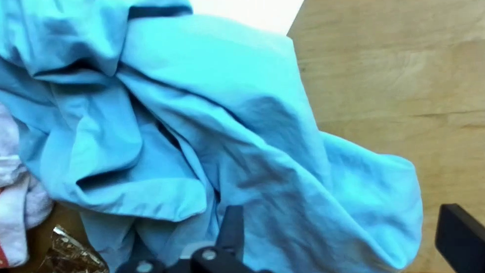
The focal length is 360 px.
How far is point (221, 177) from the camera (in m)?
0.29
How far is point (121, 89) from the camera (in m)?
0.27
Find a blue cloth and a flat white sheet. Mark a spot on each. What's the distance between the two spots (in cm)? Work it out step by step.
Blue cloth: pixel (263, 172), depth ~ 26.1 cm
Flat white sheet: pixel (258, 9), depth ~ 27.0 cm
Difference across the image ~ 12.2 cm
Depth difference = 27.0 - 26.1 = 0.9 cm
Straight-line distance = sqrt(difference across the image**2 + depth difference**2) = sqrt(12.2**2 + 0.9**2) = 12.2 cm
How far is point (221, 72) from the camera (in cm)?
23.7
